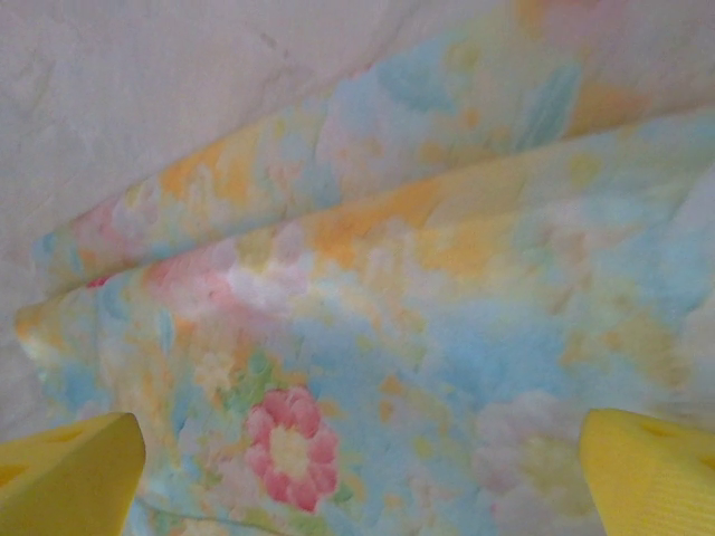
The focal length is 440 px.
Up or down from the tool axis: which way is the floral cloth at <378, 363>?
down
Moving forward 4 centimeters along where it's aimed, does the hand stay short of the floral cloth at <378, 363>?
yes
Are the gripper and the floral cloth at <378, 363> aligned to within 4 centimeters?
yes
